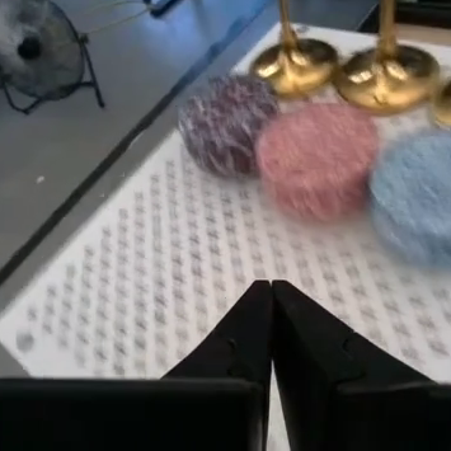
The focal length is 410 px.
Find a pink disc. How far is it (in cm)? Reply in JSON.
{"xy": [318, 144], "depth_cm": 20.4}
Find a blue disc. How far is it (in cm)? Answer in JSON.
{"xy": [450, 175], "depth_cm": 17.6}
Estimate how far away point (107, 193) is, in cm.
168.2
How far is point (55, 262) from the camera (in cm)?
25.7
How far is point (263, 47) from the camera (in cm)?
32.9
